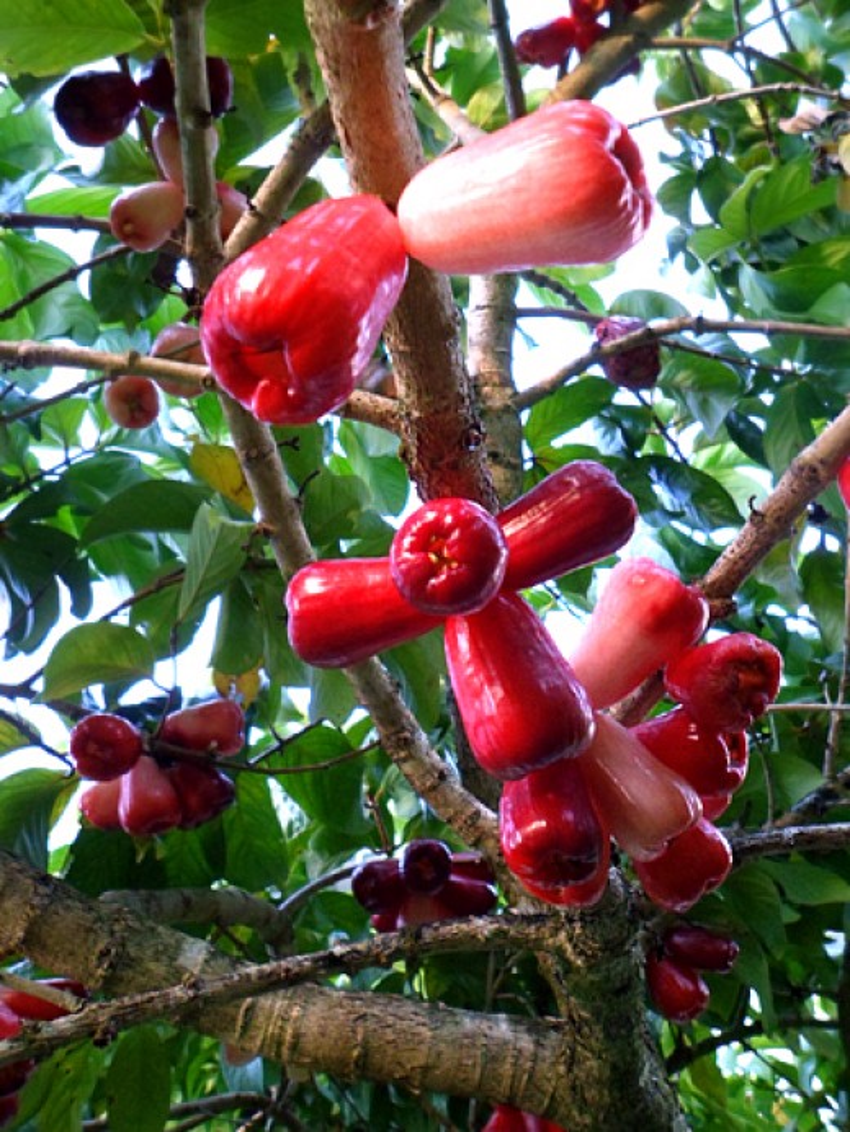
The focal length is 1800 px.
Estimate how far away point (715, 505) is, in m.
1.21
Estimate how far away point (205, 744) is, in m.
1.11
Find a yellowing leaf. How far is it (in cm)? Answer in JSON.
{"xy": [223, 472], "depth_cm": 109.5}
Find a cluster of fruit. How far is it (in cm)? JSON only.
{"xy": [161, 775], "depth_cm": 108.3}
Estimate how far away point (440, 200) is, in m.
0.69
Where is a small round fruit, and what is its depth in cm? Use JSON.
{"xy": [105, 747], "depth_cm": 104.6}
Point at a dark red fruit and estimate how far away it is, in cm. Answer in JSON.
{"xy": [165, 87], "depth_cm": 102.2}
